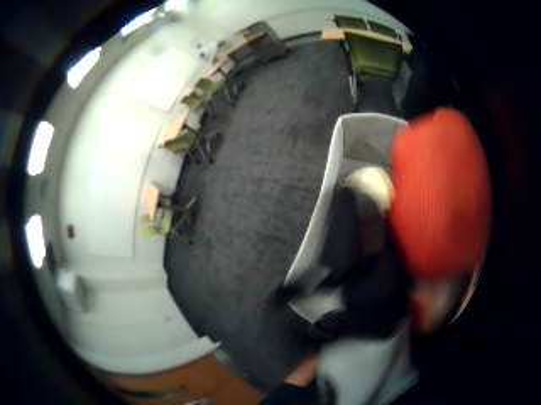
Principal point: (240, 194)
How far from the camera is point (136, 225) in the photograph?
2111mm

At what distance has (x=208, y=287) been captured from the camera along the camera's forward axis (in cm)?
149.7

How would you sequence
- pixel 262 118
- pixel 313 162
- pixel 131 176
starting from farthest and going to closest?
1. pixel 131 176
2. pixel 262 118
3. pixel 313 162

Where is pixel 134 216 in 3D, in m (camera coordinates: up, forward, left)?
(-0.447, 2.074, 2.057)

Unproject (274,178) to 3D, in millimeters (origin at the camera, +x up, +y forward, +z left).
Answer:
(156, 1246, -331)

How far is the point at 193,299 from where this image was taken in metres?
1.639

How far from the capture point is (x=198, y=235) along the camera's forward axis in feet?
5.899

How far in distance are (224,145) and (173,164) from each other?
1.349 metres

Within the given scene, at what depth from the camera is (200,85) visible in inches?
71.49

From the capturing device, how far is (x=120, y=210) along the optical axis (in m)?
1.871

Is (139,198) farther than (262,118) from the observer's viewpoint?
Yes

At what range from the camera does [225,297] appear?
1303 millimetres

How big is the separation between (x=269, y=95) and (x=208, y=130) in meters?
1.227

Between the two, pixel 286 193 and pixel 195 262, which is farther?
pixel 195 262

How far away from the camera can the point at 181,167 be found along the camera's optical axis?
8.354 feet

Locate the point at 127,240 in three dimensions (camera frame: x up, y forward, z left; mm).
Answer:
(-930, 1985, 2243)

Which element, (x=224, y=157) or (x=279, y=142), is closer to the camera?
(x=279, y=142)

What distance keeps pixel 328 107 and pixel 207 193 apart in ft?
6.000

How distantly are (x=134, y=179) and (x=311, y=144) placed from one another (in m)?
2.802

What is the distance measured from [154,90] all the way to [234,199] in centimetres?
275.3

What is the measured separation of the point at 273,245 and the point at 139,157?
2.624m

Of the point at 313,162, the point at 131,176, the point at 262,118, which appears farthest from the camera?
the point at 131,176

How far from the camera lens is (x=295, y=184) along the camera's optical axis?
1.110 m
